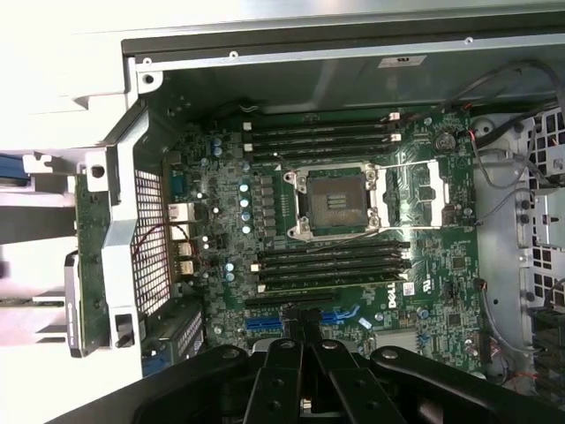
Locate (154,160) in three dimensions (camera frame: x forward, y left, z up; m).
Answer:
(0.285, 0.104, 0.046)

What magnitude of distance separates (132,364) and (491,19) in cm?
29.4

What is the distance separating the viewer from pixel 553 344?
0.30 meters

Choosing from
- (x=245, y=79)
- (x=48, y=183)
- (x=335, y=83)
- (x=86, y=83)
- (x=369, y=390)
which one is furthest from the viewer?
(x=48, y=183)

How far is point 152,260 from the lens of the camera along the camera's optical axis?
279mm

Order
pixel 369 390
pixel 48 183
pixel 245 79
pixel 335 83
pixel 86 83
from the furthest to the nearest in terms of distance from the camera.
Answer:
pixel 48 183 > pixel 335 83 > pixel 245 79 > pixel 86 83 > pixel 369 390

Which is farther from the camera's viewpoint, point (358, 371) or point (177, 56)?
point (177, 56)

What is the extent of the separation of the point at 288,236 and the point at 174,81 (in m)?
0.18

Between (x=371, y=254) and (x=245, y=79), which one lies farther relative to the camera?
(x=371, y=254)

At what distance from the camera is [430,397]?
9.0cm

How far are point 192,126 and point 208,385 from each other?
0.30 m

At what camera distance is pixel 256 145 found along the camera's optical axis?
342 mm

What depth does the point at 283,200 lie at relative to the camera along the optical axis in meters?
0.35

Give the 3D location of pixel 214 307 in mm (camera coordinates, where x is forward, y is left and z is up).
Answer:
(353, 69, -93)

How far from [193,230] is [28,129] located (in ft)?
0.53

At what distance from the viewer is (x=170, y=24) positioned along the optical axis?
7.71 inches

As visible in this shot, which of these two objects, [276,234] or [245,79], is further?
[276,234]

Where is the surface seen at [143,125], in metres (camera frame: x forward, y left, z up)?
(0.214, 0.085, 0.056)

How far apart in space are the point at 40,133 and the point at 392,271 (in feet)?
1.01

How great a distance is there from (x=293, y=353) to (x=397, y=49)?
0.603 feet

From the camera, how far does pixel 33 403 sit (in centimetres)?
36.9

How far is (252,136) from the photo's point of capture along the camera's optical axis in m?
0.34

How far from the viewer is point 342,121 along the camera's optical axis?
1.138 feet
